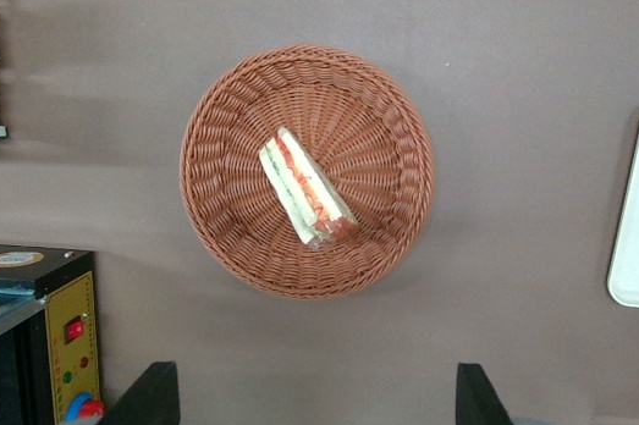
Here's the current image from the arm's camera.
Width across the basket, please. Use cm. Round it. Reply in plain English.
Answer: About 29 centimetres across.
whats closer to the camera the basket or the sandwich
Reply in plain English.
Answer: The sandwich is closer to the camera.
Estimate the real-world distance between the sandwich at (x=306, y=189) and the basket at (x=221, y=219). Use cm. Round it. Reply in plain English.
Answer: Roughly 14 centimetres.
